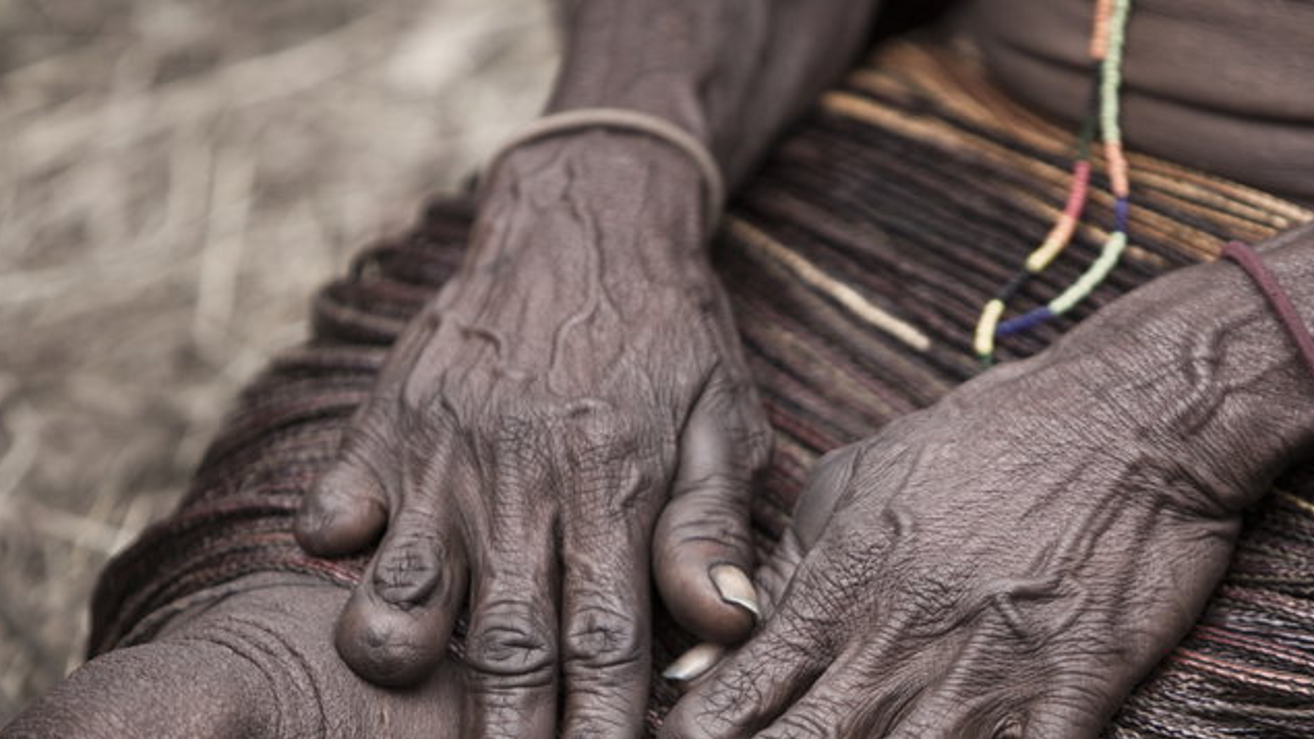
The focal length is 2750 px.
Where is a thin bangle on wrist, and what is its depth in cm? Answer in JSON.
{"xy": [625, 127], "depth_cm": 77.1}
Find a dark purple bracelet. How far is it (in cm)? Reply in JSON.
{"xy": [1302, 348], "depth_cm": 65.9}
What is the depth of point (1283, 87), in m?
0.709
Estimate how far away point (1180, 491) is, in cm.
65.6
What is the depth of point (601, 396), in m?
0.686
